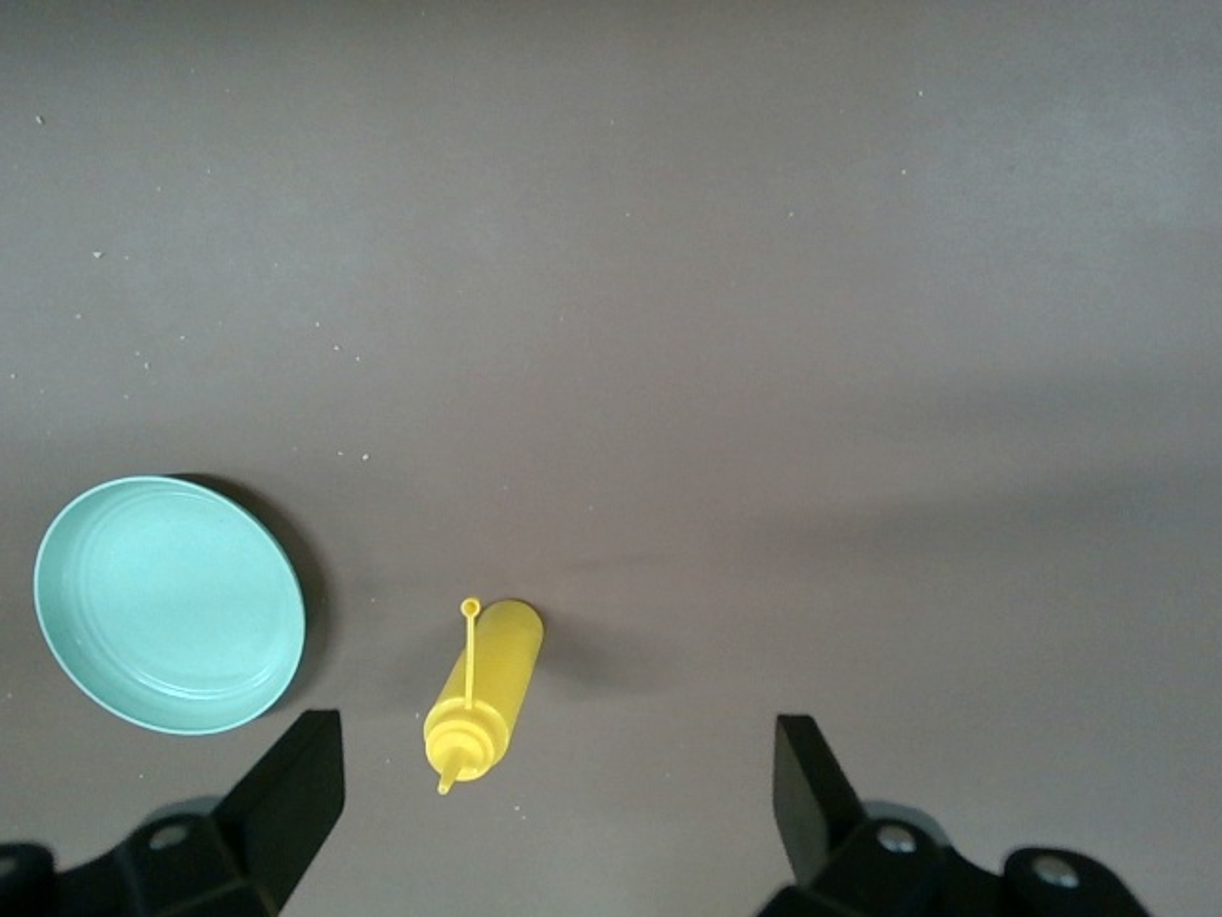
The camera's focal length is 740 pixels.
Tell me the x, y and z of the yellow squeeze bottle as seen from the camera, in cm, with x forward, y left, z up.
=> [25.9, 5.2, -9.3]
